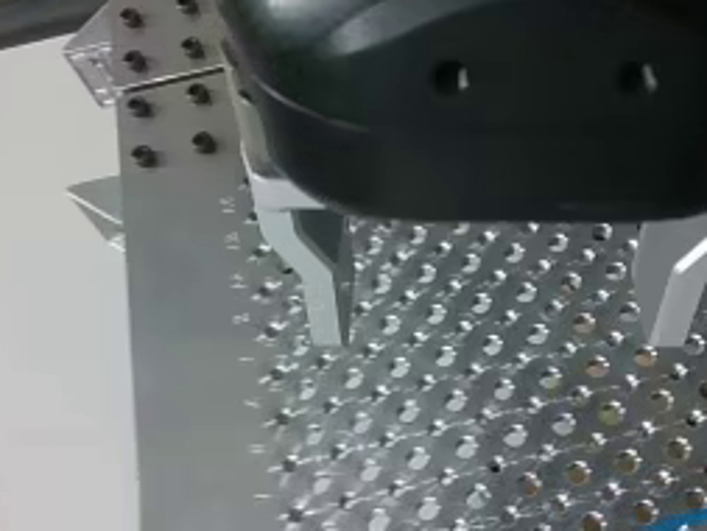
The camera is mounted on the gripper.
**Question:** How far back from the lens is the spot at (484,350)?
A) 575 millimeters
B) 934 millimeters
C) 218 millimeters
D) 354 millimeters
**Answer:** D) 354 millimeters

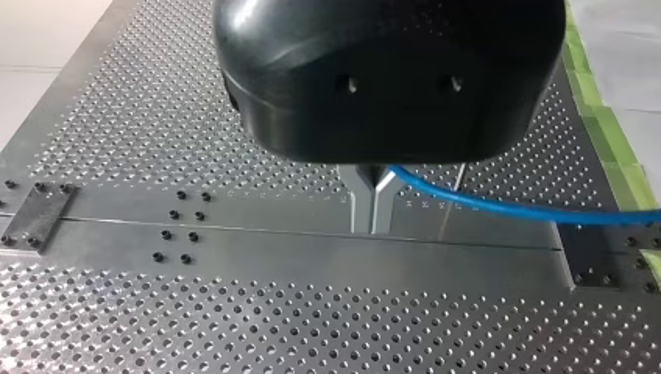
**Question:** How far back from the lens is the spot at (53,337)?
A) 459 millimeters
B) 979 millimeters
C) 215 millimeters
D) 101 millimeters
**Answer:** A) 459 millimeters

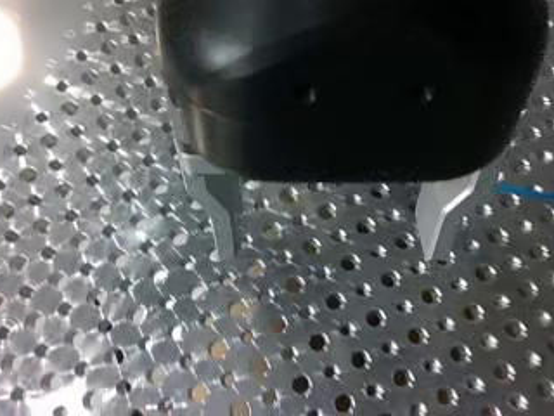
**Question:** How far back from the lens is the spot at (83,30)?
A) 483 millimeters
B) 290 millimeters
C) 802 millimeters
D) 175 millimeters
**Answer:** B) 290 millimeters

